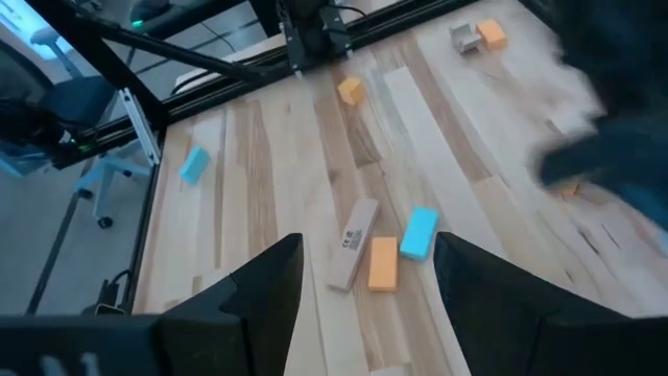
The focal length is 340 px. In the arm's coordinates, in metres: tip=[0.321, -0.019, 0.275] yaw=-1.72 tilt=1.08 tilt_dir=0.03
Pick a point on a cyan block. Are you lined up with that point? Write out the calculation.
Cyan block: at (419, 232)
Spot straight below the gripper: below the picture
Gap right in the picture ≈ 0.005 m
Gap up in the picture ≈ 0.160 m
Picture right, in the arm's axes = (cos(yaw), sin(yaw)) = (cos(-1.72), sin(-1.72)) = (-0.149, -0.989)
Picture up, in the arm's axes = (-sin(yaw), cos(yaw)) = (0.989, -0.149)
Move = gap right * picture right + gap up * picture up = 0.005 * (-0.149, -0.989) + 0.160 * (0.989, -0.149) = (0.157, -0.029) m
Goal = tip + move = (0.321, -0.019) + (0.157, -0.029) = (0.478, -0.048) m
Length of the move = sqrt(0.157^2 + (-0.029)^2) = 0.160 m
Lined up (within 0.02 m)? 0.160 >= 0.02, so no
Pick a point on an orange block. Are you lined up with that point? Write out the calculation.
Orange block: at (383, 264)
Spot straight below the gripper: below the picture
Gap right in the picture ≈ -0.040 m
Gap up in the picture ≈ 0.126 m
Picture right, in the arm's axes = (cos(yaw), sin(yaw)) = (cos(-1.72), sin(-1.72)) = (-0.149, -0.989)
Picture up, in the arm's axes = (-sin(yaw), cos(yaw)) = (0.989, -0.149)
Move = gap right * picture right + gap up * picture up = -0.040 * (-0.149, -0.989) + 0.126 * (0.989, -0.149) = (0.131, 0.021) m
Goal = tip + move = (0.321, -0.019) + (0.131, 0.021) = (0.452, 0.002) m
Length of the move = sqrt(0.131^2 + 0.021^2) = 0.133 m
Lined up (within 0.02 m)? 0.133 >= 0.02, so no
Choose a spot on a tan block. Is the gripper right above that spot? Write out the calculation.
Tan block: at (351, 243)
Spot straight below the gripper: below the picture
Gap right in the picture ≈ -0.078 m
Gap up in the picture ≈ 0.161 m
Picture right, in the arm's axes = (cos(yaw), sin(yaw)) = (cos(-1.72), sin(-1.72)) = (-0.149, -0.989)
Picture up, in the arm's axes = (-sin(yaw), cos(yaw)) = (0.989, -0.149)
Move = gap right * picture right + gap up * picture up = -0.078 * (-0.149, -0.989) + 0.161 * (0.989, -0.149) = (0.171, 0.053) m
Goal = tip + move = (0.321, -0.019) + (0.171, 0.053) = (0.492, 0.034) m
Length of the move = sqrt(0.171^2 + 0.053^2) = 0.179 m
Lined up (within 0.02 m)? 0.179 >= 0.02, so no
